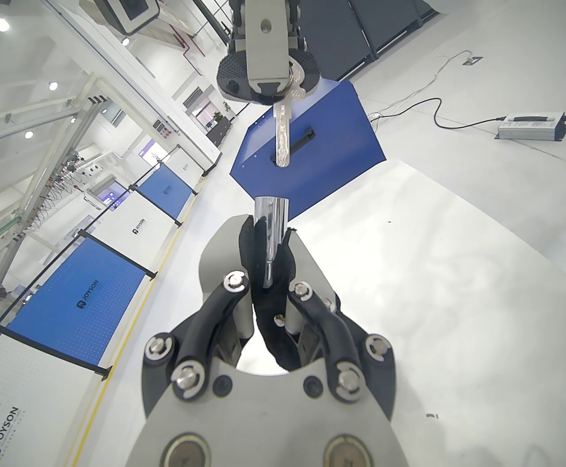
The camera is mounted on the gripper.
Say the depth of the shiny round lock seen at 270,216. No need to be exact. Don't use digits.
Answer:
eleven centimetres
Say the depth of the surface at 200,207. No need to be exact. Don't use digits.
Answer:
four hundred thirty-four centimetres
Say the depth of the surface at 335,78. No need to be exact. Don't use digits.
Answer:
three hundred fifty-four centimetres
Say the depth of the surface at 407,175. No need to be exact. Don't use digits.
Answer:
forty-seven centimetres
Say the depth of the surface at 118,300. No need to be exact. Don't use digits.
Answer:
two hundred seventy-four centimetres
